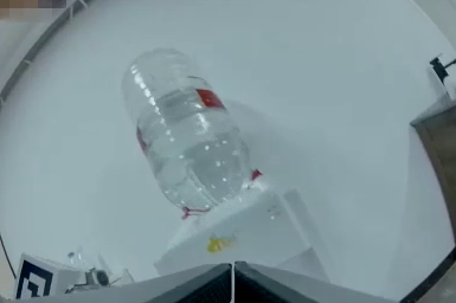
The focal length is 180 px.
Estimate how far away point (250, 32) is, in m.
0.652
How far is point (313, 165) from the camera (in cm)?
58.1
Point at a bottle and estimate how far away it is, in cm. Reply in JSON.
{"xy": [193, 147], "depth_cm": 34.7}
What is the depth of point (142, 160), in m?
0.667
